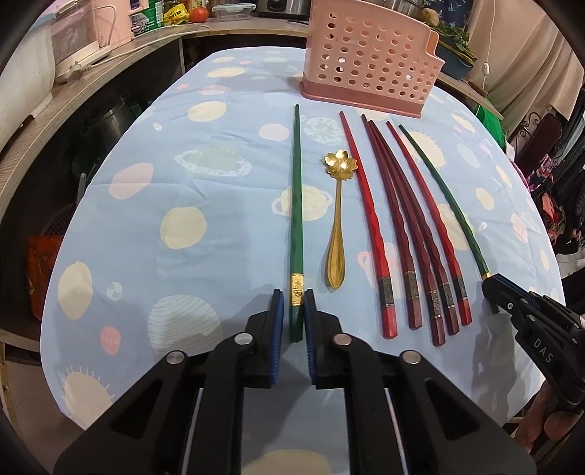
### distance from camera to the point at column 204, row 204? A rough figure will do.
6 in

### distance from camera to the point at column 345, row 215? A rough figure will do.
6 in

### distance from camera to the point at column 177, row 314? A rough figure will do.
5 in

### distance from camera to the point at column 321, row 303? A rough figure will do.
5 in

